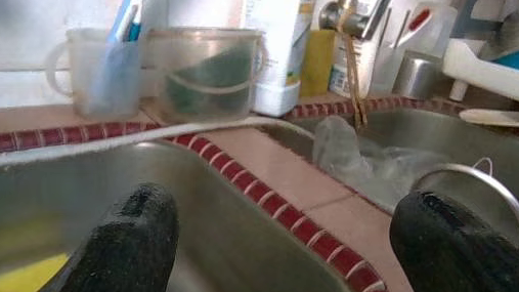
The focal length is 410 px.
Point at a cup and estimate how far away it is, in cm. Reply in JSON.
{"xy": [105, 68], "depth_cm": 38.8}
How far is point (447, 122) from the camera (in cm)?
67.2
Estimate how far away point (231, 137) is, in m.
0.424
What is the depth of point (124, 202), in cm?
9.0
